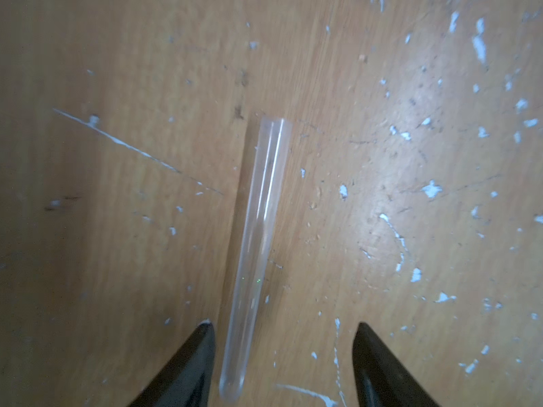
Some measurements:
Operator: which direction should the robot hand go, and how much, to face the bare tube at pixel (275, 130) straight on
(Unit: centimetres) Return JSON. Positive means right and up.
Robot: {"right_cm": -0.2, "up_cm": 6.7}
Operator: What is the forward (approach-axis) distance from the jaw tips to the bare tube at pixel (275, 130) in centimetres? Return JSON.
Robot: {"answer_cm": 5.9}
